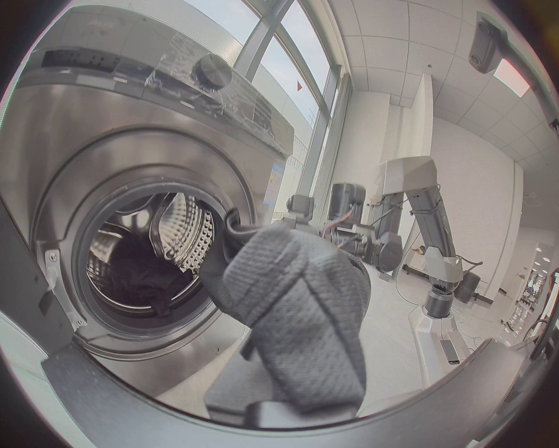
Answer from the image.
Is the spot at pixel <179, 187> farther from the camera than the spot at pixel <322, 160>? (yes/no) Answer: no
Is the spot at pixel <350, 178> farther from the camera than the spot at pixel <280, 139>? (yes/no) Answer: yes
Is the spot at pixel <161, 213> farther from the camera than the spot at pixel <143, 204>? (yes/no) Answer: yes
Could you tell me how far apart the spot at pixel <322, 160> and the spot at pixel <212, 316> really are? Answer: 2.203 m
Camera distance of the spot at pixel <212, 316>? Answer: 0.361 m
